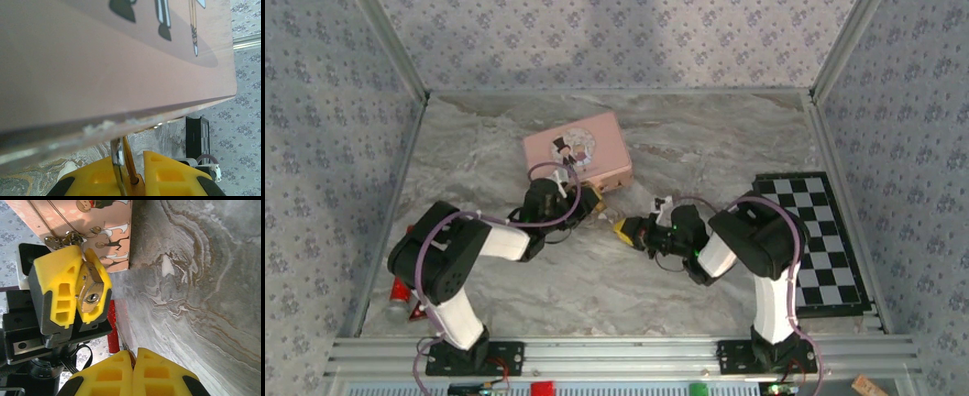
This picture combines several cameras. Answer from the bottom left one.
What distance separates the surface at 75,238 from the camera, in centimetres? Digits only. 13.2
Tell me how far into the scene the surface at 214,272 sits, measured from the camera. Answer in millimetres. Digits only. 79
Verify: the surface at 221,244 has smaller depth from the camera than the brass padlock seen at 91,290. Yes.
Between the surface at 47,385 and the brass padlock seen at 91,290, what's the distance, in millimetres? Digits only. 185
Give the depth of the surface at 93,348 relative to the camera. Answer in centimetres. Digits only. 67.7
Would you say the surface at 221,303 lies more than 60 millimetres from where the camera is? Yes.
